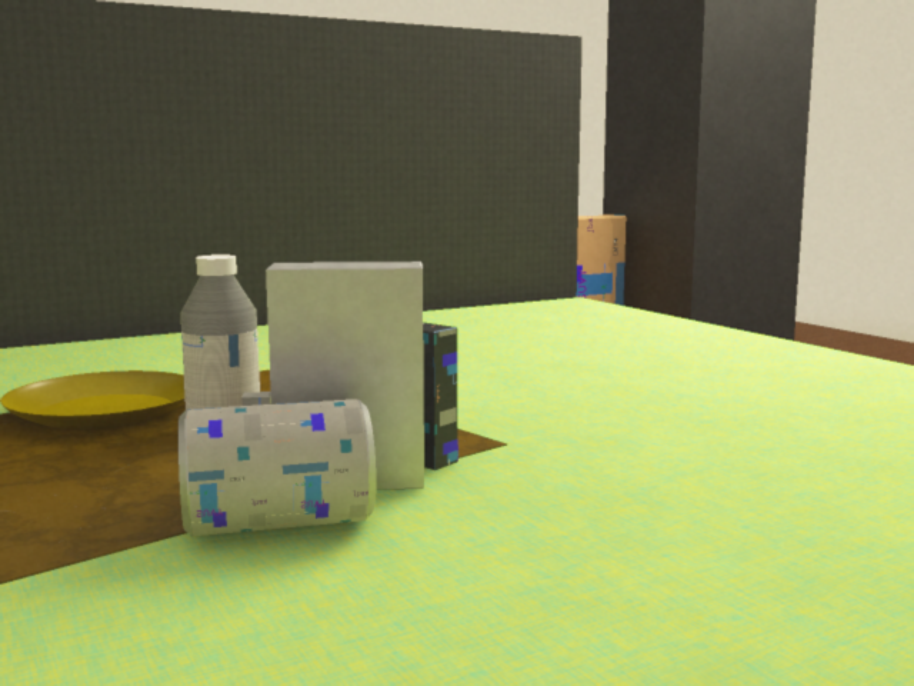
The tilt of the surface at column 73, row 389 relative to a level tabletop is 32 deg.
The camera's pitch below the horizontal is 11 deg.
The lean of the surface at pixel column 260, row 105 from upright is 0 deg.
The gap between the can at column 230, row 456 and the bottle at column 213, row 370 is 15 cm.
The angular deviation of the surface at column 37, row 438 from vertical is 90 deg.
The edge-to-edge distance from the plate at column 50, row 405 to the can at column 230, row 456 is 20 cm.
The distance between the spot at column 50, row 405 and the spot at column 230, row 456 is 40 cm.
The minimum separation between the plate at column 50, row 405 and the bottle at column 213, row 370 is 2 cm.
